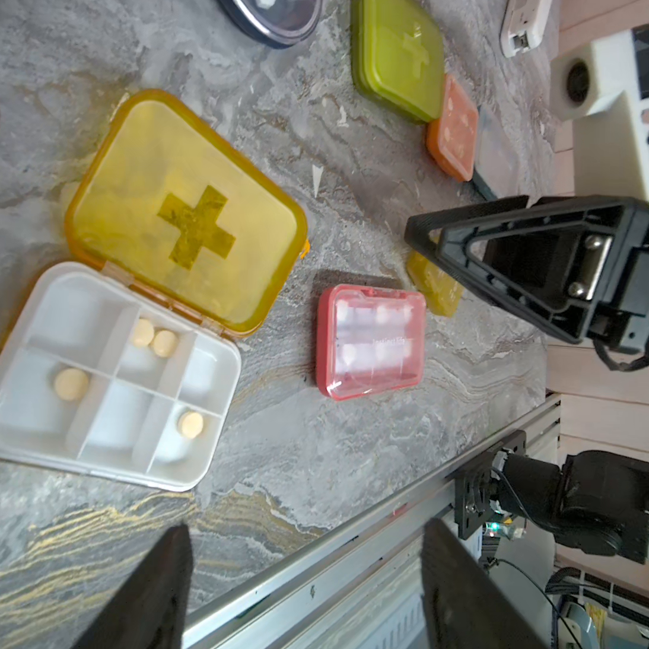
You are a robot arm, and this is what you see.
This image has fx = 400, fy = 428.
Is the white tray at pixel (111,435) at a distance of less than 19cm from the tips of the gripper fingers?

Yes

